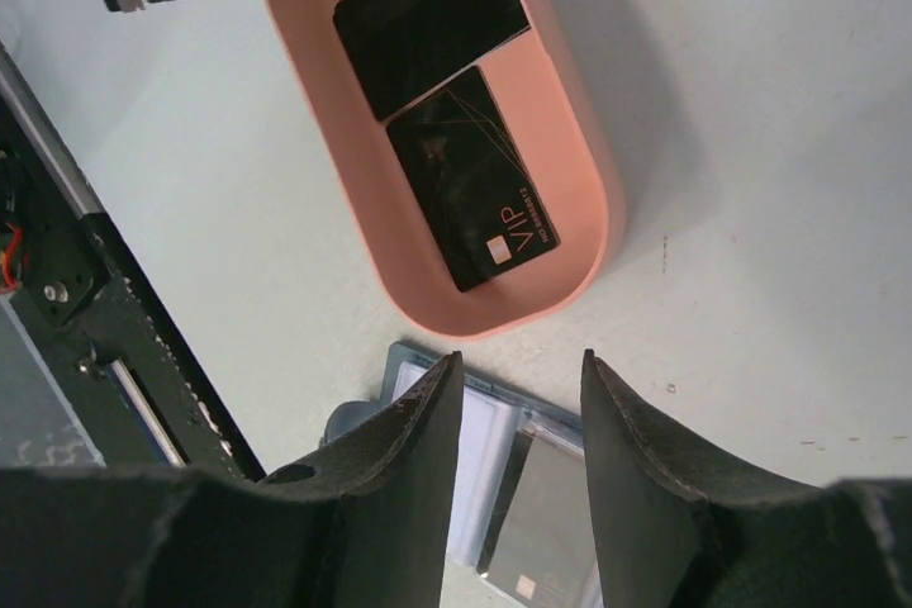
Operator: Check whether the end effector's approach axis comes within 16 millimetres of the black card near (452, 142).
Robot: nope
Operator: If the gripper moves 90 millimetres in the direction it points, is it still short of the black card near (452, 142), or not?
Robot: yep
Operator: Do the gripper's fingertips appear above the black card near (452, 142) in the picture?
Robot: nope
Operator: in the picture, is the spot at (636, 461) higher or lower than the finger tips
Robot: lower
